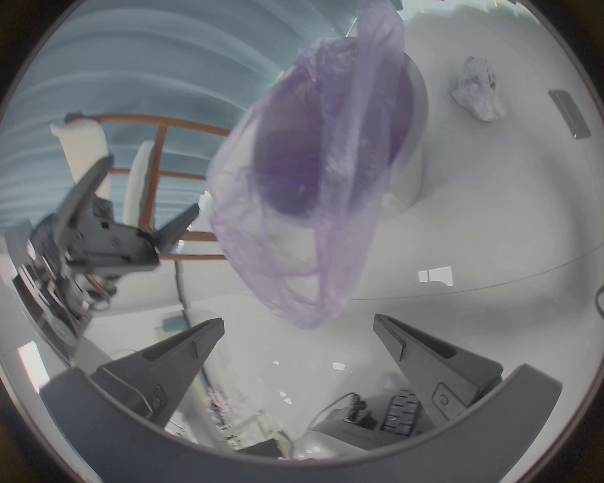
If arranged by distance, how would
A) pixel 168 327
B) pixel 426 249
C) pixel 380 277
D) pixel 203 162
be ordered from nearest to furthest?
pixel 426 249 < pixel 380 277 < pixel 203 162 < pixel 168 327

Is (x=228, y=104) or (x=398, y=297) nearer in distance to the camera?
(x=398, y=297)

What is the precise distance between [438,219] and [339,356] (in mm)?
434

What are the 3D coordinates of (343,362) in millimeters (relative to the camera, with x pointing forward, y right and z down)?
(403, 126, 351)

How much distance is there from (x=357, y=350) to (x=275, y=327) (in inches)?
14.10

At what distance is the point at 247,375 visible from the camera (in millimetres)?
879

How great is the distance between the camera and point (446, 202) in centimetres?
23.1

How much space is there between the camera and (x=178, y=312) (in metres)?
2.763

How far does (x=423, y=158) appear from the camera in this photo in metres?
0.248

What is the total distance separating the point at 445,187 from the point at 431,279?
173 millimetres

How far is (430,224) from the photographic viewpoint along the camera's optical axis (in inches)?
10.04

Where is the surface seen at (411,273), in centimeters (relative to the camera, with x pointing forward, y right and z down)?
(28.0, 22.1, 6.2)

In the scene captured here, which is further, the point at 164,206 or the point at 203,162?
the point at 164,206

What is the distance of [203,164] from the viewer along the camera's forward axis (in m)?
0.761

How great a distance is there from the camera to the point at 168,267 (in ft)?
9.237

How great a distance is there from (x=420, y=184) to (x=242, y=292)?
0.829 metres

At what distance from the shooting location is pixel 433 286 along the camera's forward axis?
0.250 metres

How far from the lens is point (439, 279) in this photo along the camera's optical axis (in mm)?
242

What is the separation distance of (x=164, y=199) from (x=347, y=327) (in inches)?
54.69

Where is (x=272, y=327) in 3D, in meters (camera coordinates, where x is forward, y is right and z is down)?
(0.625, -0.113, 0.352)

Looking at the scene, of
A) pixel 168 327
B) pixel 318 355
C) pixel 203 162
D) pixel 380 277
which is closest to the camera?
pixel 380 277

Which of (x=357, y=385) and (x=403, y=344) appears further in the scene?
(x=357, y=385)

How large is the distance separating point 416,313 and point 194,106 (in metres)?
0.955
